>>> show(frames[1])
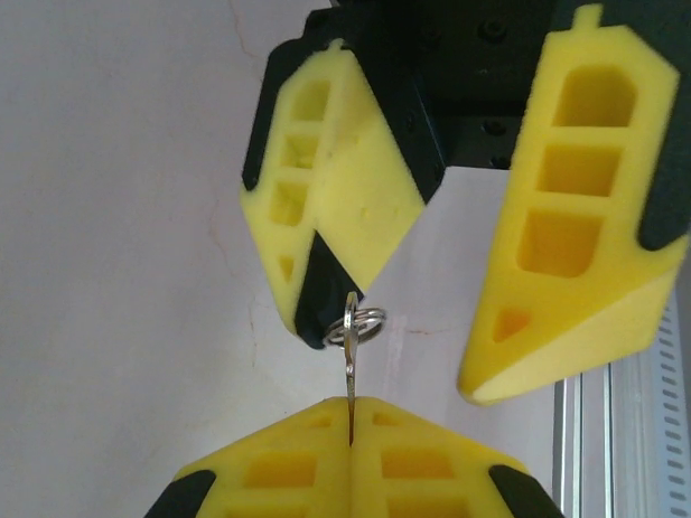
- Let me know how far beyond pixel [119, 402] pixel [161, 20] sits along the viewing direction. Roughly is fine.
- 8 centimetres
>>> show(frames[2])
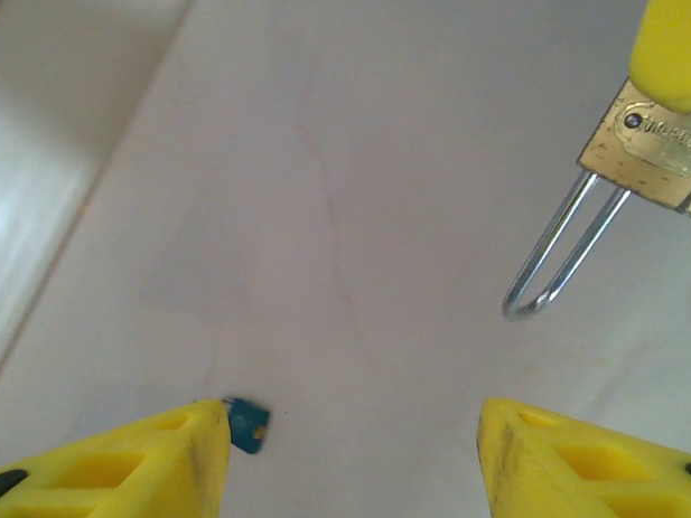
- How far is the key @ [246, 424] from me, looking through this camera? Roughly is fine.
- 25 centimetres
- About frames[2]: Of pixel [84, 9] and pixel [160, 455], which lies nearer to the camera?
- pixel [160, 455]
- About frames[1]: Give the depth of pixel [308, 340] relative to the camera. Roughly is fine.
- 10 centimetres
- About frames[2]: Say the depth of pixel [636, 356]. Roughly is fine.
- 16 centimetres
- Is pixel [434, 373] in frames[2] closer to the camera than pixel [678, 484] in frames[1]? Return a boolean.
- true
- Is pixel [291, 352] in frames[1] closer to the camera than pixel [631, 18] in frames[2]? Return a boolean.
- false
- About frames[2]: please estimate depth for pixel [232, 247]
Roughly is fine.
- 31 centimetres
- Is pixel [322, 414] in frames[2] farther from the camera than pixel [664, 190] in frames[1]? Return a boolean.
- true
